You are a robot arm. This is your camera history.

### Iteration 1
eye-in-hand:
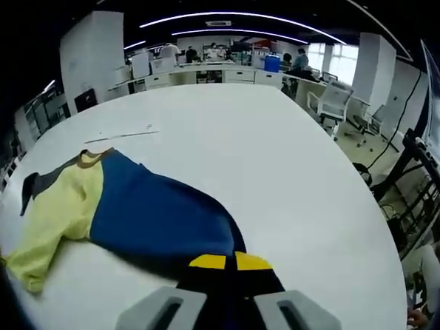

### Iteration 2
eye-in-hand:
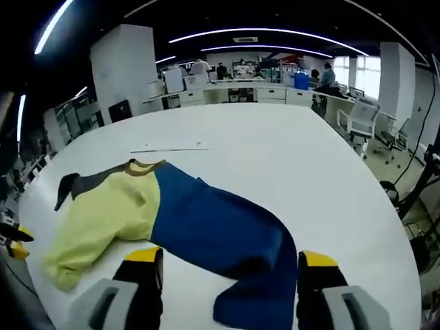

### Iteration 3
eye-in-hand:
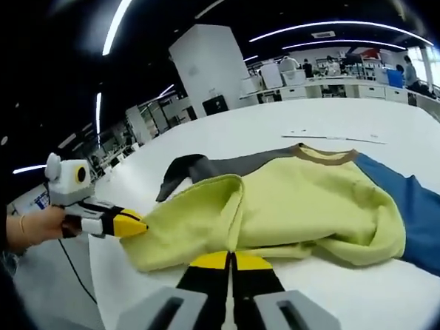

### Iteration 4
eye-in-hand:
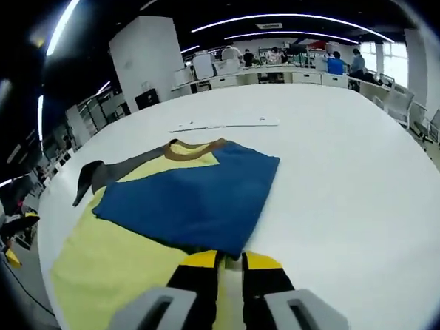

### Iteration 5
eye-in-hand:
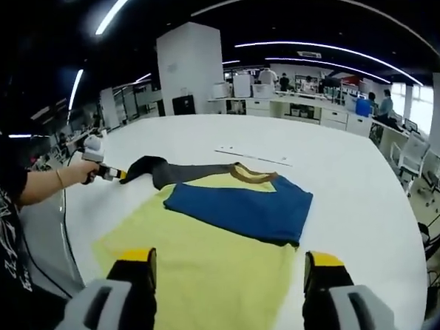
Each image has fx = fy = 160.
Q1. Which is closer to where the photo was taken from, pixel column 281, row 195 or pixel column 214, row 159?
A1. That would be pixel column 281, row 195.

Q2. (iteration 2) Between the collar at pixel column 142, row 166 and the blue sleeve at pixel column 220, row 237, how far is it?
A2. Best guess: 29.3 cm.

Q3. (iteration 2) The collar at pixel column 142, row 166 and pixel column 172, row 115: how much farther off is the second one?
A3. By about 46.6 cm.

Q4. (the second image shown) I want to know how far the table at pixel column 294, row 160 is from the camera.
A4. It's about 33.8 cm away.

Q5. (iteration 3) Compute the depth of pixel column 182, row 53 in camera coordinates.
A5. Pixel column 182, row 53 sits about 250.6 cm away.

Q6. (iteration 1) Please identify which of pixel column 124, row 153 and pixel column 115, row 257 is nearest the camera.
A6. That would be pixel column 115, row 257.

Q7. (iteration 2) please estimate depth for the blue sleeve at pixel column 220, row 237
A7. The camera is 19.3 cm from the blue sleeve at pixel column 220, row 237.

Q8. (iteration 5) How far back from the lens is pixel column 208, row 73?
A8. It's roughly 286.0 cm from the lens.

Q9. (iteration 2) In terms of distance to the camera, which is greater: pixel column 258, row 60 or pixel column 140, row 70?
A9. Pixel column 258, row 60 is further away.

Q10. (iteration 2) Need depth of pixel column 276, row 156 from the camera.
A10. I'd say 35.8 cm.

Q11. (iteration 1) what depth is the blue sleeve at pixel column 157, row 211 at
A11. 18.0 cm from the camera.

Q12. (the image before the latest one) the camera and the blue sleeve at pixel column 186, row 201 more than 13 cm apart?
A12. Yes.

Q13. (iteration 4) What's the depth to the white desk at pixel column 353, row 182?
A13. 14.8 cm from the camera.

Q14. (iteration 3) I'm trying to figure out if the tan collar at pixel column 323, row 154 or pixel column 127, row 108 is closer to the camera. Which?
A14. Should be the tan collar at pixel column 323, row 154.

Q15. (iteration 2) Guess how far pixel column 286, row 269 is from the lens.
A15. It's roughly 13.6 cm from the lens.

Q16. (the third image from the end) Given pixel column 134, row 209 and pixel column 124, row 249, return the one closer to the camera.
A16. Pixel column 124, row 249, it seems.

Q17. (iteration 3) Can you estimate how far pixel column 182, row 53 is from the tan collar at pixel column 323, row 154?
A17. Looks like 333.2 cm.

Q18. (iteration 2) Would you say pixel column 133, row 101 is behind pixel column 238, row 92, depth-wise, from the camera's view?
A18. No.

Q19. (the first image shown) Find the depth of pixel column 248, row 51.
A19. It's about 434.1 cm away.

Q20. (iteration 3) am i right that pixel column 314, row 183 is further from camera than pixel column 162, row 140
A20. No.

